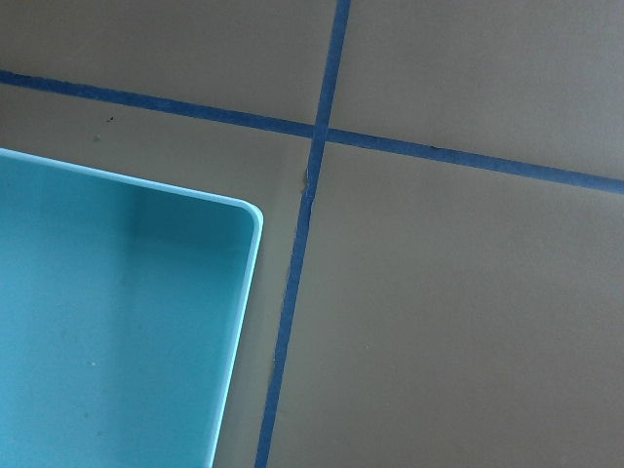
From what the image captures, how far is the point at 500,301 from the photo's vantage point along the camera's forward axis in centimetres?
36.2

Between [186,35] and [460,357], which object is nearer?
[186,35]

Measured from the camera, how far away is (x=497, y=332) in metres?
0.365

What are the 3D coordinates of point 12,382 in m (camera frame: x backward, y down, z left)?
(-0.366, 0.122, 0.245)

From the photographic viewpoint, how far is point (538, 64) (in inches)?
13.53

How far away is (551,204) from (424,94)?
5.21 inches

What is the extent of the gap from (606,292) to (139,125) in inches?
15.47

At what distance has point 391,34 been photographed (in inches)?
13.44

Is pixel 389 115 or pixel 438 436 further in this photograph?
pixel 438 436

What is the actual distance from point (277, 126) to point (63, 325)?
233 mm

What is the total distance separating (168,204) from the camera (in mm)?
352

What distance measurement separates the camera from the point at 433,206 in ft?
1.163

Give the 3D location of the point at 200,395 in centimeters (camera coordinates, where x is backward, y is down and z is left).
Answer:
(-36.7, 13.3, 9.2)

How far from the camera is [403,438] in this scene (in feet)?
1.227

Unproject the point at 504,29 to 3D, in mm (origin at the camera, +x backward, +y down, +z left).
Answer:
(-341, -154, -145)

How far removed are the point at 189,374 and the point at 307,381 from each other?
96mm

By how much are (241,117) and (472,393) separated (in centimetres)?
29.0

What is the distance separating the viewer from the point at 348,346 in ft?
1.202

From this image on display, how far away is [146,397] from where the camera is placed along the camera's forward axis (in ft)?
1.204

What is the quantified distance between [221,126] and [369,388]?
0.791ft
